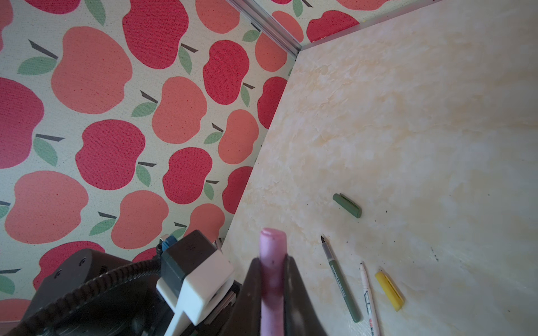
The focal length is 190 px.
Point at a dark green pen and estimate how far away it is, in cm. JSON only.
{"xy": [341, 279], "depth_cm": 30.1}
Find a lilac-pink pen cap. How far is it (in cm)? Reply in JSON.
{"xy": [272, 244], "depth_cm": 8.7}
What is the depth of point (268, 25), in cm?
62.2
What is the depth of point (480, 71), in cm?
24.6
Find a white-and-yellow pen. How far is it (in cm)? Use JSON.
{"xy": [367, 300], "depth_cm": 26.3}
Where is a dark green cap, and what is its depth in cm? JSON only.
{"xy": [346, 205], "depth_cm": 32.8}
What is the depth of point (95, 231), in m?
0.53
